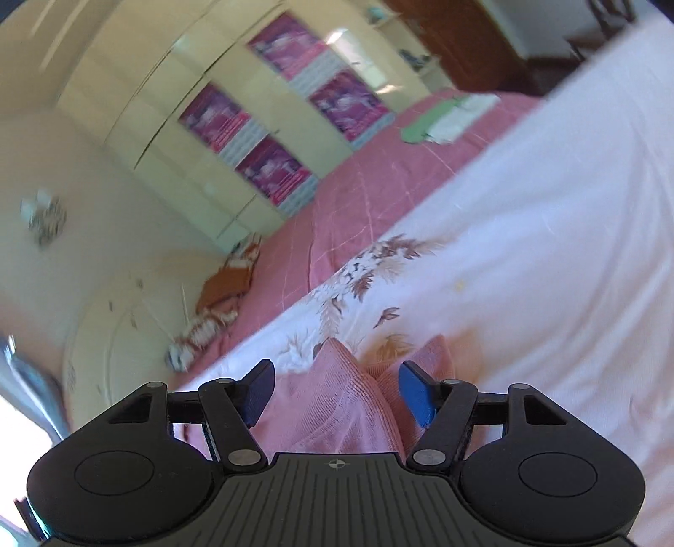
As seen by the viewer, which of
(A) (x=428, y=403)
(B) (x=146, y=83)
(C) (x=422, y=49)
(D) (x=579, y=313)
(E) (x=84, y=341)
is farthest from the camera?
(C) (x=422, y=49)

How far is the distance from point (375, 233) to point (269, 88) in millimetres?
1637

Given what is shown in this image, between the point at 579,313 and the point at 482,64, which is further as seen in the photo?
the point at 482,64

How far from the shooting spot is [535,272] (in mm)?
160

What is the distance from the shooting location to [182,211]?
2.24m

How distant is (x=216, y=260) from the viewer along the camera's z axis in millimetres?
2286

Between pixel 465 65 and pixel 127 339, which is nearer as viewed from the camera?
pixel 127 339

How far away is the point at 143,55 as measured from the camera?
57.55 inches

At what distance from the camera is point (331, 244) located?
1065mm

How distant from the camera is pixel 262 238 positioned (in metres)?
2.44

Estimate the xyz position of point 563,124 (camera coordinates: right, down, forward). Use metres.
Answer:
(0.199, -0.148, 0.196)

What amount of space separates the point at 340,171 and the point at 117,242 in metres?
1.43

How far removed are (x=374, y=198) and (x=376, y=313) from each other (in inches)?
34.53

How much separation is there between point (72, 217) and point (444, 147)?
2007mm

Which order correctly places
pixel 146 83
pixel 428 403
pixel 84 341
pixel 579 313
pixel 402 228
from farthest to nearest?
pixel 146 83 → pixel 84 341 → pixel 402 228 → pixel 579 313 → pixel 428 403

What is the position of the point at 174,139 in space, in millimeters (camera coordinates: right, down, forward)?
(-1218, -1130, 1913)

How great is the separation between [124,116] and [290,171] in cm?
144.0

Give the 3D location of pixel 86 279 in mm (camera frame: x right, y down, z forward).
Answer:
(-1353, -62, 1294)

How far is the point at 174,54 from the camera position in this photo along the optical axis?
1.52 metres

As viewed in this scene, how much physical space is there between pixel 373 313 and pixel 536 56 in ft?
10.68

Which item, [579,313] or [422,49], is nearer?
[579,313]

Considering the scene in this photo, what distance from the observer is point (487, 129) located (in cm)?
77.8

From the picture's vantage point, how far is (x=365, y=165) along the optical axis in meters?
1.37
